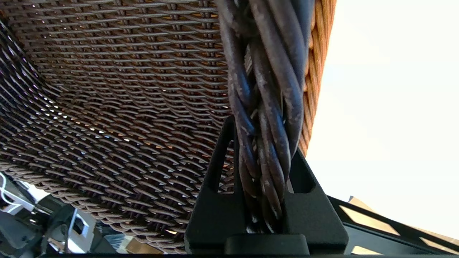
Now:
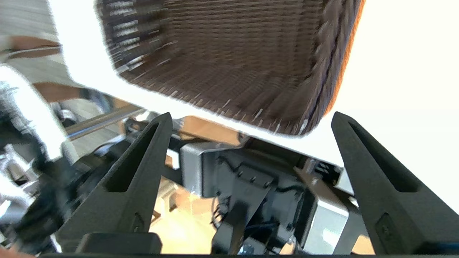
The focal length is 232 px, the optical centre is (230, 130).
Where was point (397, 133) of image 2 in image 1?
[393, 140]
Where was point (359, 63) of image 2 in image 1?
[341, 62]
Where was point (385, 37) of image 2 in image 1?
[374, 26]
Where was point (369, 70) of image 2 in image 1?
[355, 69]
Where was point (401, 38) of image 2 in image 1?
[396, 26]
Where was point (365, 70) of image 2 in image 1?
[350, 70]
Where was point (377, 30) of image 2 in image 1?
[362, 18]
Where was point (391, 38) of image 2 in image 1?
[381, 27]
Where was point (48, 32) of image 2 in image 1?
out of view
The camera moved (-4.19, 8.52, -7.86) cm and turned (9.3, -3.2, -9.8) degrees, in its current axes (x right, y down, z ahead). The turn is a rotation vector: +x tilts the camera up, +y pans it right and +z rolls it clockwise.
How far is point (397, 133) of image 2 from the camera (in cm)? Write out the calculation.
Match in image 1: (393, 140)
Lens distortion: small
Corrected for the turn = (393, 140) rotated by (-9.3, 3.2, 9.8) degrees = (411, 211)
Parallax in y = 211 - 133 = 78 px
Pixels from centre = 211 - 130 = 81 px
Depth = (focal length × move down - pixels from centre × move ahead) / parallax = (232 × 8.52 - 81 × (-7.86)) / 78 = (1976.64 - (-636.66)) / 78 = 2613.3 / 78 = 33.5 cm
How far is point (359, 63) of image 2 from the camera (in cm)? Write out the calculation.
Match in image 1: (341, 62)
Lens distortion: small
Corrected for the turn = (341, 62) rotated by (-9.3, 3.2, 9.8) degrees = (361, 121)
Parallax in y = 121 - 63 = 58 px
Pixels from centre = 121 - 130 = -9 px
Depth = (focal length × move down - pixels from centre × move ahead) / parallax = (232 × 8.52 - (-9) × (-7.86)) / 58 = (1976.64 - 70.74) / 58 = 1905.9 / 58 = 32.9 cm
